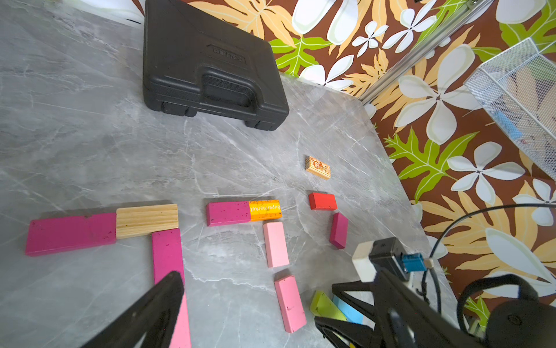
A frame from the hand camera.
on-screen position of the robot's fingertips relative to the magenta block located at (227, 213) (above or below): below
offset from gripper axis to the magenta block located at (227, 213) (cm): left 6.9, down 8.3
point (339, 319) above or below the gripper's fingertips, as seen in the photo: below
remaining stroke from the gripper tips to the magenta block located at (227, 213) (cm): 15.7
